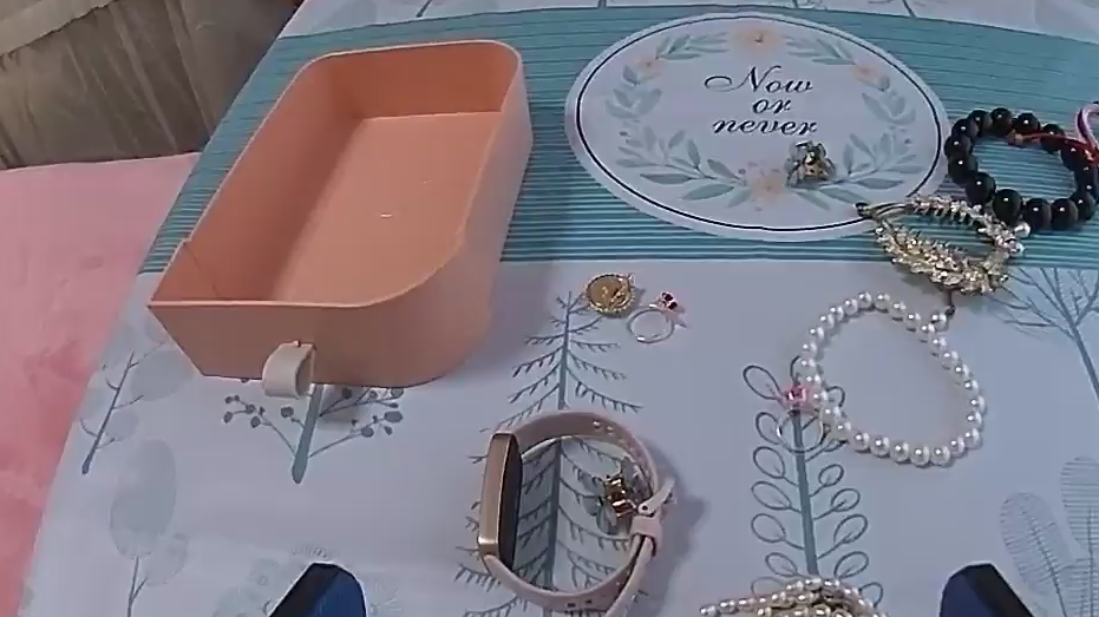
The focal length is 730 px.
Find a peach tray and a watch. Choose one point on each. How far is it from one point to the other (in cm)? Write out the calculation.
Peach tray: at (348, 248), depth ≈ 31.6 cm
Watch: at (636, 504), depth ≈ 23.3 cm
Offset in the image plane ≈ 16.9 cm
Depth offset = 31.6 − 23.3 = 8.3 cm
Total distance = √(offset in the image plane² + depth offset²) = √(16.9² + 8.3²) = 18.8 cm
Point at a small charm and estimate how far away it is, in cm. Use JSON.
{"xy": [610, 296], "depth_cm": 29.4}
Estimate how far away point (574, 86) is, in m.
0.388
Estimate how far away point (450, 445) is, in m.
0.258
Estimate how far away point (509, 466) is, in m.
0.229
